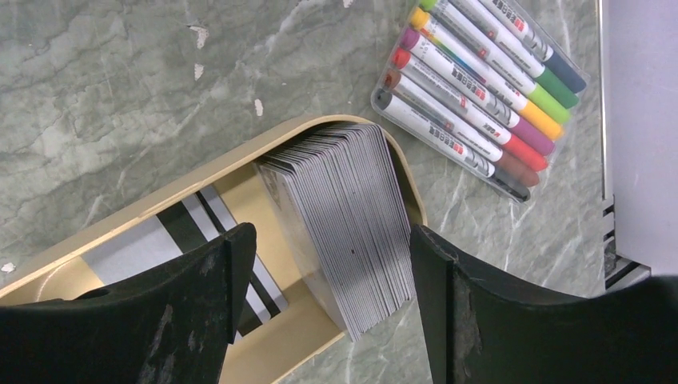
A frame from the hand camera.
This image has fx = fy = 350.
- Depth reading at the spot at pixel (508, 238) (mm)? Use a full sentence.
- Seen from the camera, the spot at pixel (508, 238) lies at a depth of 271 millimetres.
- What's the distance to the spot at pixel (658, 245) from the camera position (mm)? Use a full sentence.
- From the viewpoint of this photo, the spot at pixel (658, 245) is 348 millimetres away.
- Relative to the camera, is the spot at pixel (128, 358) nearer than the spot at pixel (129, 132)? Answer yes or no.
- Yes
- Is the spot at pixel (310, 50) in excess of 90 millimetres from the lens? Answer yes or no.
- Yes
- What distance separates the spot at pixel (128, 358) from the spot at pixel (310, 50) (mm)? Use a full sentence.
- Taking depth into account, the spot at pixel (128, 358) and the spot at pixel (310, 50) are 157 millimetres apart.
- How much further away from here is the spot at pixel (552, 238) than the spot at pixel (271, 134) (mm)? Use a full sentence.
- Measured from the camera, the spot at pixel (552, 238) sits behind the spot at pixel (271, 134) by 136 millimetres.
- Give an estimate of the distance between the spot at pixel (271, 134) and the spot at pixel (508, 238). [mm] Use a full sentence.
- Measured point to point, the spot at pixel (271, 134) and the spot at pixel (508, 238) are 207 millimetres apart.
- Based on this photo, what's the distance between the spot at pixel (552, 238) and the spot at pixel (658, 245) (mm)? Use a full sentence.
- The spot at pixel (658, 245) lies at a distance from the spot at pixel (552, 238) of about 152 millimetres.
